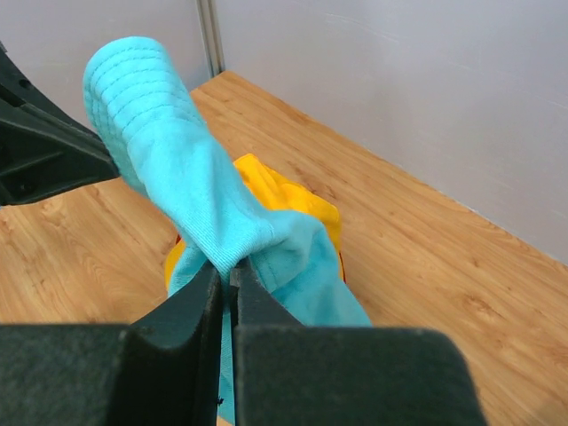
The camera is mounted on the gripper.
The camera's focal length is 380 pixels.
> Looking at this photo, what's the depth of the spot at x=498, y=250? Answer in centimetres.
The spot at x=498, y=250 sits about 64.9 centimetres away.
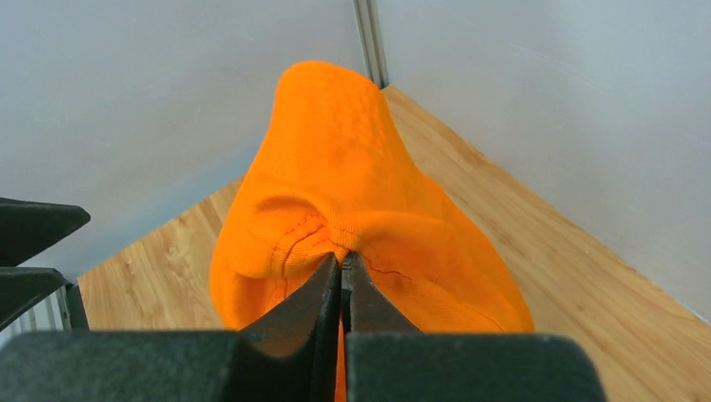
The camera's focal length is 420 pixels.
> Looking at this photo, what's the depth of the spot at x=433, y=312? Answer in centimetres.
The spot at x=433, y=312 sits about 15.7 centimetres away.
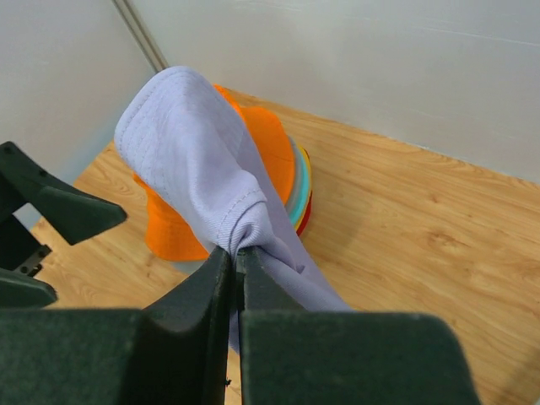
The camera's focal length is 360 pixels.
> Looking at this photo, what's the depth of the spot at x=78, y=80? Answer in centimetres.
The spot at x=78, y=80 sits about 78.2 centimetres away.
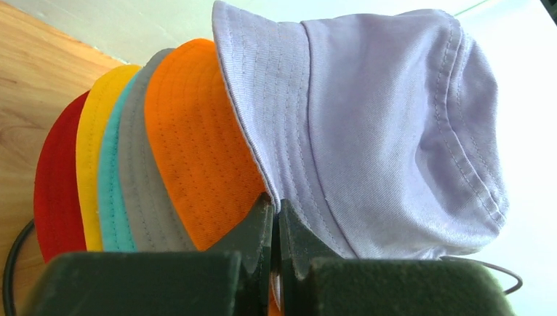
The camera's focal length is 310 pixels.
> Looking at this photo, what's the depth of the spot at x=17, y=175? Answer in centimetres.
The spot at x=17, y=175 sits about 23.9 centimetres away.
